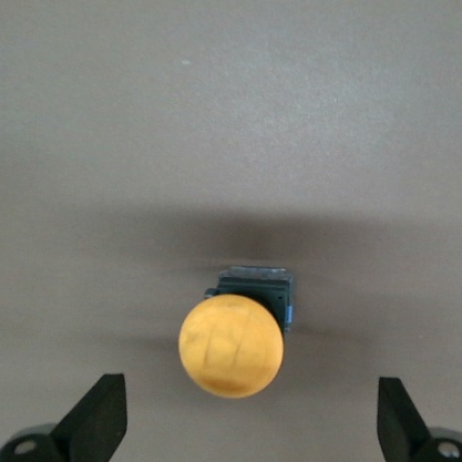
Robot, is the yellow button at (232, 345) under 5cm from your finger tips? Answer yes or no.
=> yes
